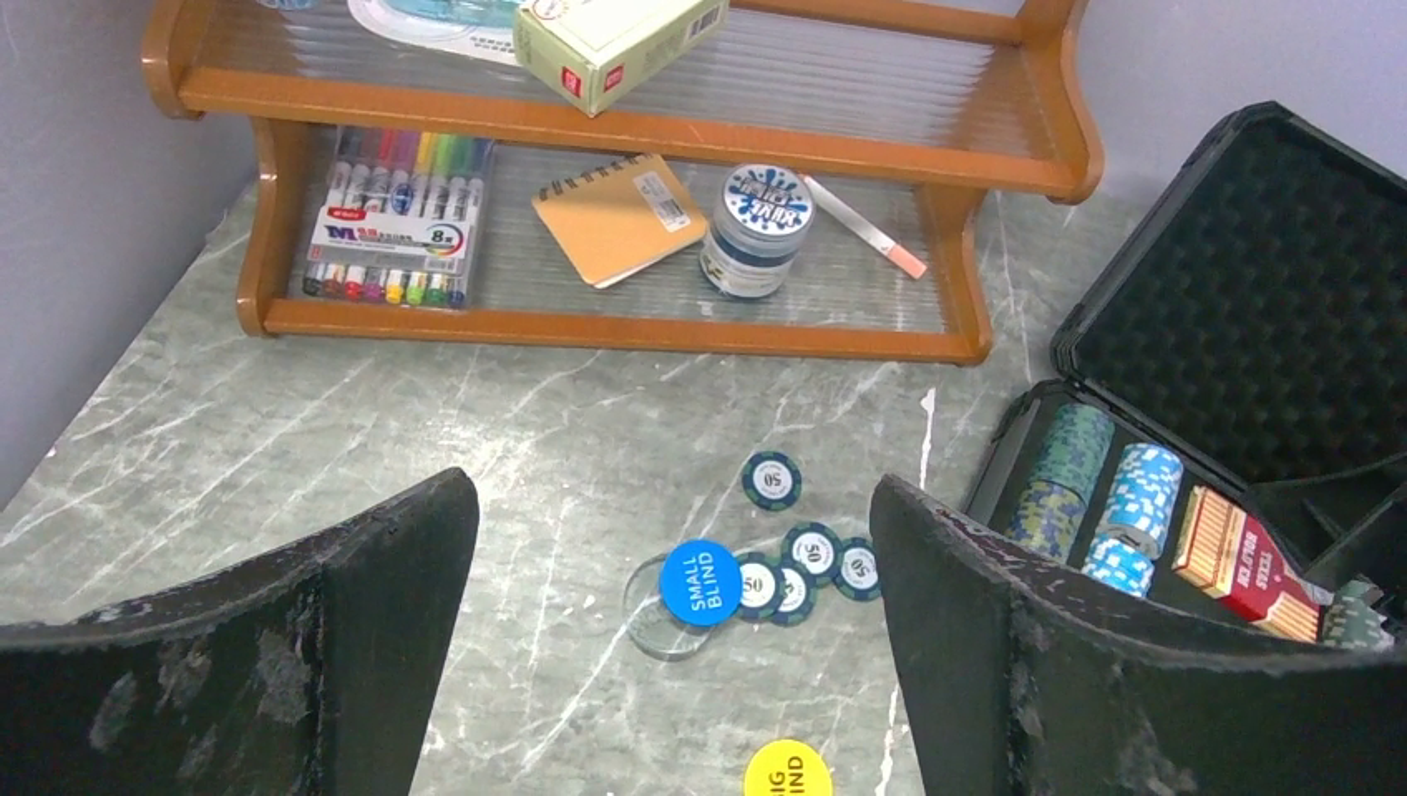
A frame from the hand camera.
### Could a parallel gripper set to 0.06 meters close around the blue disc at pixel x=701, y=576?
Yes.

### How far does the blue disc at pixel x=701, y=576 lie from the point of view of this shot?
Measured from the camera, the blue disc at pixel x=701, y=576 is 421 millimeters away.

